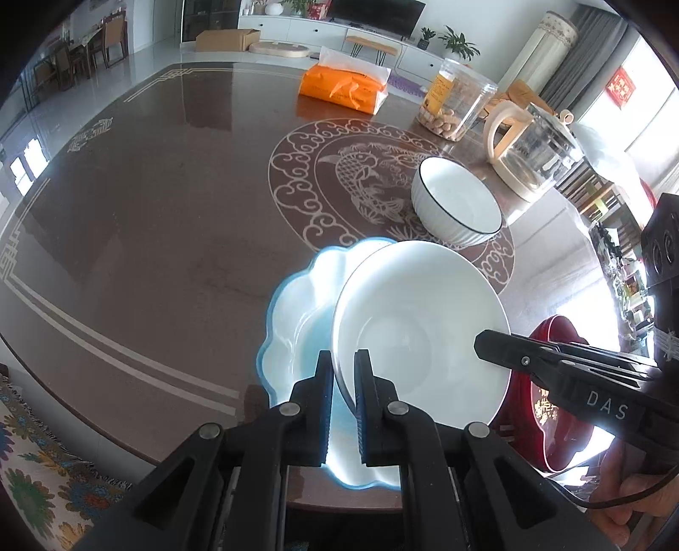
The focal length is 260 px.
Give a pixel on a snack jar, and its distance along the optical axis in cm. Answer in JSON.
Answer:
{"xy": [456, 102], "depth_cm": 35.0}

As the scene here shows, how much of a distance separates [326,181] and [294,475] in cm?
29.3

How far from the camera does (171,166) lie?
0.240m

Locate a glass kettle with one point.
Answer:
(530,148)

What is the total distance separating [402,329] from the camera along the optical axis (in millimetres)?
160

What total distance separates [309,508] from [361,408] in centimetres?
14.9

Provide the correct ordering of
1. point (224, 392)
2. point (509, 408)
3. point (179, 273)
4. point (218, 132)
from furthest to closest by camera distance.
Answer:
point (218, 132) > point (509, 408) > point (179, 273) > point (224, 392)

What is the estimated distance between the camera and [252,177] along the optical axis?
0.850ft

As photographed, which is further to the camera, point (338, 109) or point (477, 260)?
point (338, 109)

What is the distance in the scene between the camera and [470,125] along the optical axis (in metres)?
0.397

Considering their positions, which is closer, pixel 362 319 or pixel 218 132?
pixel 362 319

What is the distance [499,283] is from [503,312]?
0.604ft

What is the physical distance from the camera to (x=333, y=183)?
0.932 feet

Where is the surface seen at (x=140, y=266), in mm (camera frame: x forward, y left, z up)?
(187, 187, 23)

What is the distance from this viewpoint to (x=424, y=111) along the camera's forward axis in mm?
398

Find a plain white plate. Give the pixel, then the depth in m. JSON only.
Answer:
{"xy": [416, 322], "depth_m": 0.161}

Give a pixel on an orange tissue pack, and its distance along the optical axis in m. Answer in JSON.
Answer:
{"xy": [343, 89], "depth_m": 0.350}

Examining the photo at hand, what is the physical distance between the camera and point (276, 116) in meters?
0.322

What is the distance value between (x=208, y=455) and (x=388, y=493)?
180 millimetres

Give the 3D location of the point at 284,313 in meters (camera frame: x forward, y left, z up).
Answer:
(0.158, 0.036, -0.014)

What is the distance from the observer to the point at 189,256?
0.674 ft

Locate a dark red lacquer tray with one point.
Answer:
[552,423]
